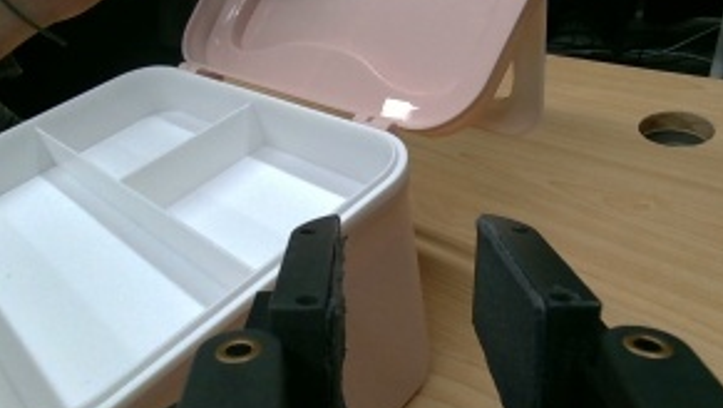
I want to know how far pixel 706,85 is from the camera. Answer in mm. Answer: 439 millimetres
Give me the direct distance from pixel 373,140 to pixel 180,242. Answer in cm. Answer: 8.6 centimetres
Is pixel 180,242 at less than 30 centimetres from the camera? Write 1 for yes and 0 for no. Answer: 1
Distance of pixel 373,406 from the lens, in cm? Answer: 23.7 centimetres
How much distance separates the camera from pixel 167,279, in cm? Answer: 21.0 centimetres
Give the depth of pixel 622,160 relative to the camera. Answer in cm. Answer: 38.4 centimetres
